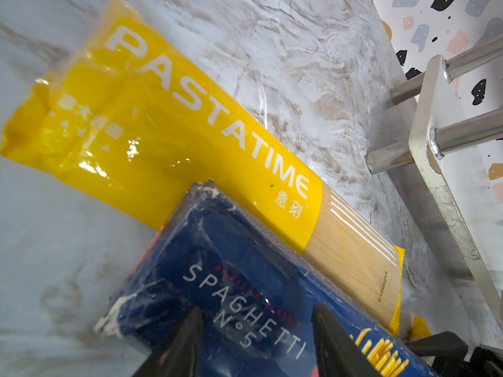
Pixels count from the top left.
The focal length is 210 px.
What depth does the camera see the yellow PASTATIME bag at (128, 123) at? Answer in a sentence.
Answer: I'd estimate 3.6 in.
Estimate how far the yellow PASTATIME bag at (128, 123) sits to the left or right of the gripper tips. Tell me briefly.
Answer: Maybe 2.2 in to the left.
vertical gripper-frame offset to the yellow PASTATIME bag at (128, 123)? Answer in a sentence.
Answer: It's 2.9 in up.
